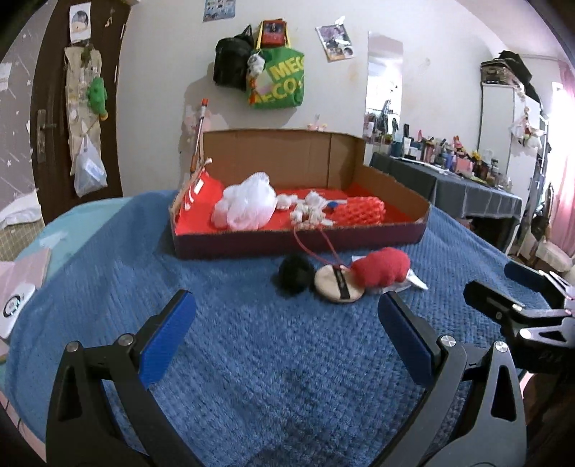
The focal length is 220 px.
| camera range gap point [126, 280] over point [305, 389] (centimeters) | 7.3 |
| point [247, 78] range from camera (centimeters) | 98.3 |
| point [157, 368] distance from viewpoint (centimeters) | 6.2 |
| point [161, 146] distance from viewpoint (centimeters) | 122.1 |
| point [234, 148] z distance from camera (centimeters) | 43.1 |
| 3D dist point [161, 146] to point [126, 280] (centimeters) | 135.0 |
